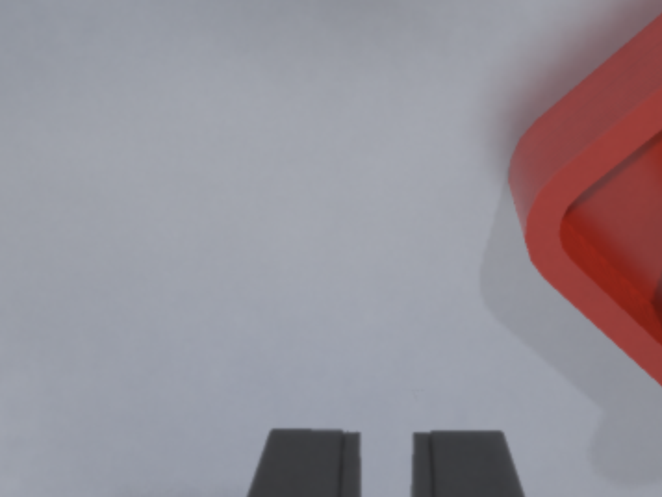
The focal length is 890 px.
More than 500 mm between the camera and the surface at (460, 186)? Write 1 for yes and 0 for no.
0

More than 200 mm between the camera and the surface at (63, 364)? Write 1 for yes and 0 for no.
1

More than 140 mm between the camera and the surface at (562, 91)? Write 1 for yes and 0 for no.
1

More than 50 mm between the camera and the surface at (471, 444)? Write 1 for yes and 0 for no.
1

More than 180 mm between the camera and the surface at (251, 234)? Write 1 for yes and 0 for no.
1

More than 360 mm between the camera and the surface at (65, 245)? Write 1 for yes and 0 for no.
0

